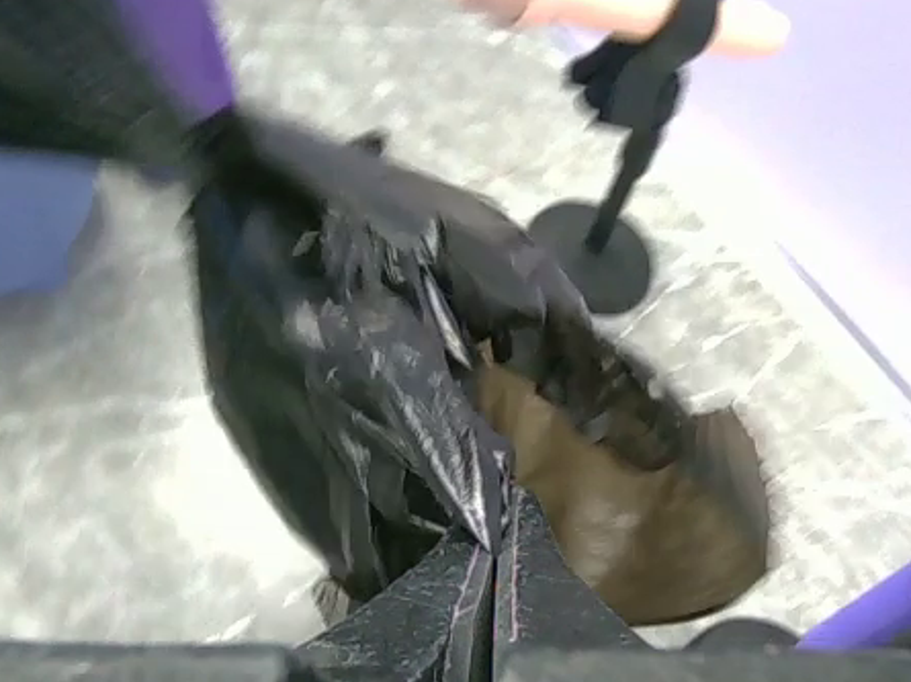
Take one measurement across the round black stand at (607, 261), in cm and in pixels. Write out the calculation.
Real size: about 10.4 cm
Endpoints: (561, 204), (639, 301)
Size in the image = sqrt((639 - 561)^2 + (301 - 204)^2) = 124 px
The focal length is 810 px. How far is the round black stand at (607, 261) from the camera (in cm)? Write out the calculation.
Depth = focal length * real size / size in the image = 810 * 10.4 / 124 = 67.9 cm
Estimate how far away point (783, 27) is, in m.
0.502
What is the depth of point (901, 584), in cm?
40.1
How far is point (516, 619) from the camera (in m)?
0.086
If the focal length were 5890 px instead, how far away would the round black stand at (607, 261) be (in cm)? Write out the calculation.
Depth = focal length * real size / size in the image = 5890 * 10.4 / 124 = 494.0 cm
